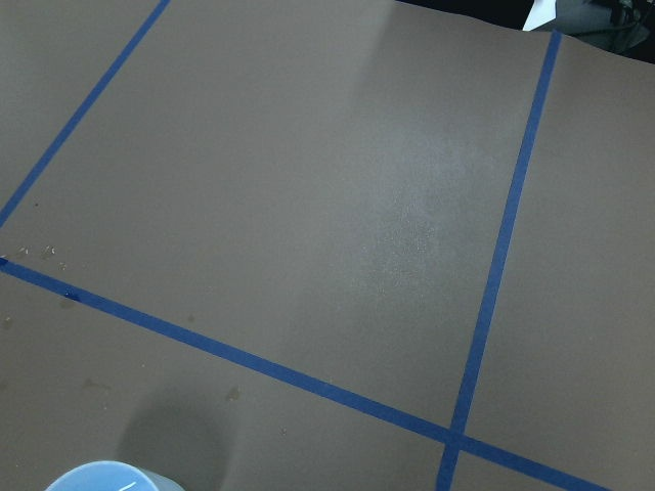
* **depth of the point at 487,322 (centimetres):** 35.4
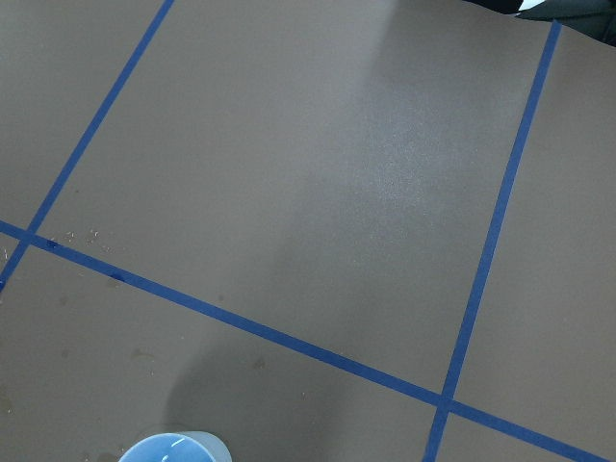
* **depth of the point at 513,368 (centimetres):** 37.1
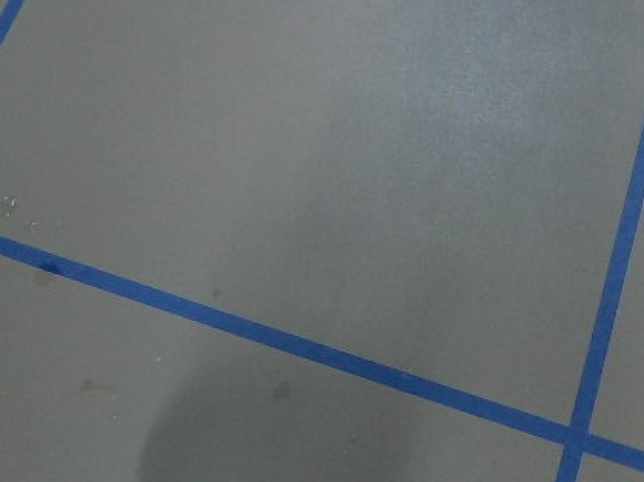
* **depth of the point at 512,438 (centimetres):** 38.0
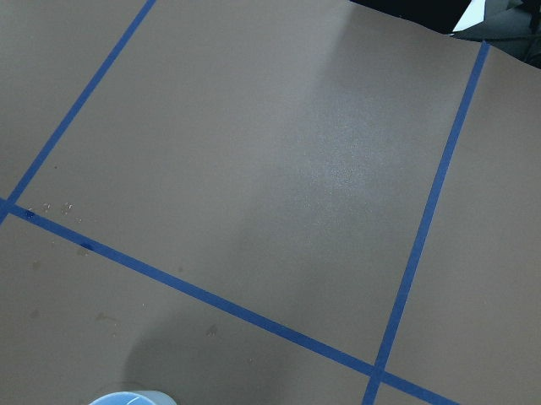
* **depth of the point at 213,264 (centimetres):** 38.3
